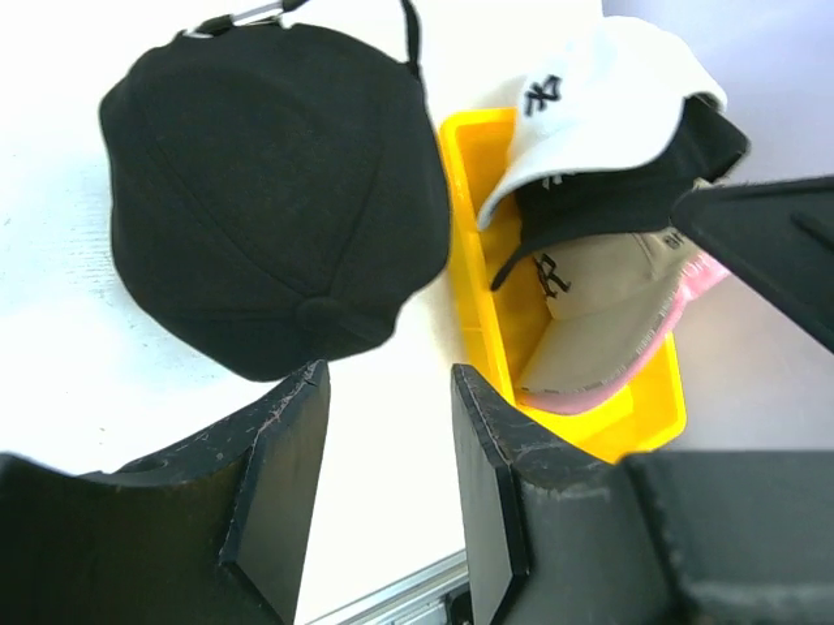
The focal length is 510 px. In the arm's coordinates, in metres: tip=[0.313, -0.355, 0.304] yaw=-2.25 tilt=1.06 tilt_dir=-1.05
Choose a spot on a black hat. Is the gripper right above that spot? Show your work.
Black hat: pixel (279, 224)
Spot straight below the gripper: (204, 358)
Error right in the picture: about -0.019 m, after correcting for the viewing angle (in raw pixels, the point is right of the landing spot)
Error up in the picture: about 0.051 m
Picture right, in the arm's axes = (cos(yaw), sin(yaw)) = (cos(-2.25), sin(-2.25)) = (-0.628, -0.778)
Picture up, in the arm's axes = (-sin(yaw), cos(yaw)) = (0.778, -0.628)
Move = error right * picture right + error up * picture up = -0.019 * (-0.628, -0.778) + 0.051 * (0.778, -0.628) = (0.052, -0.017) m
New position = tip + move = (0.313, -0.355) + (0.052, -0.017) = (0.365, -0.372) m
Length of the move = sqrt(0.052^2 + (-0.017)^2) = 0.055 m
Lined up (within 0.02 m)? 0.055 >= 0.02, so no
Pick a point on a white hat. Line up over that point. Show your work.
White hat: pixel (601, 107)
Spot straight below the gripper: (204, 358)
Error right in the picture: about 0.249 m
Error up in the picture: about 0.190 m
Picture right, in the arm's axes = (cos(yaw), sin(yaw)) = (cos(-2.25), sin(-2.25)) = (-0.628, -0.778)
Picture up, in the arm's axes = (-sin(yaw), cos(yaw)) = (0.778, -0.628)
Move = error right * picture right + error up * picture up = 0.249 * (-0.628, -0.778) + 0.190 * (0.778, -0.628) = (-0.009, -0.313) m
New position = tip + move = (0.313, -0.355) + (-0.009, -0.313) = (0.304, -0.668) m
Length of the move = sqrt((-0.009)^2 + (-0.313)^2) = 0.313 m
Lined up before moving (within 0.02 m)? 0.313 >= 0.02, so no
